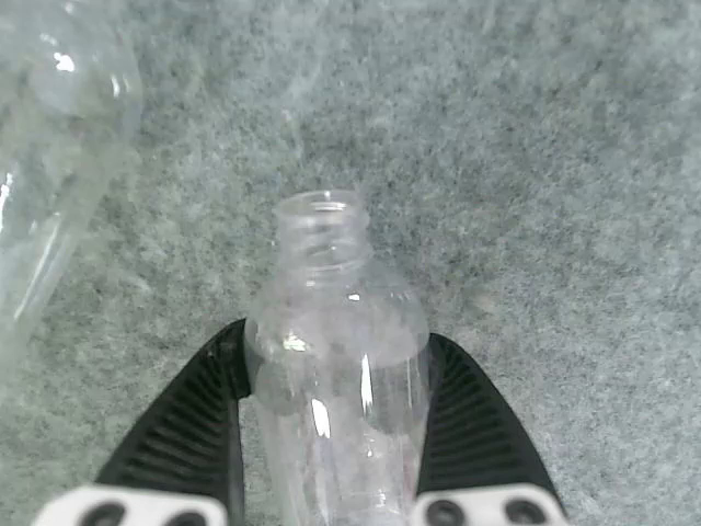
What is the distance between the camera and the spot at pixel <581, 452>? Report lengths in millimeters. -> 164 millimeters.
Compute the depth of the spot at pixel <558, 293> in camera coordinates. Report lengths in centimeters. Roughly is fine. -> 15 centimeters.
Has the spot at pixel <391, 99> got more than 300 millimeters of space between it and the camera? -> No.
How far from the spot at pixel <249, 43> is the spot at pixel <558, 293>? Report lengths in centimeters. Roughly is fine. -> 11 centimeters.
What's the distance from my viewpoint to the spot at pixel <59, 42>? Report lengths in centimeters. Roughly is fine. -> 12 centimeters.
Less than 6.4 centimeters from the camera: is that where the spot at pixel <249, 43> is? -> No.
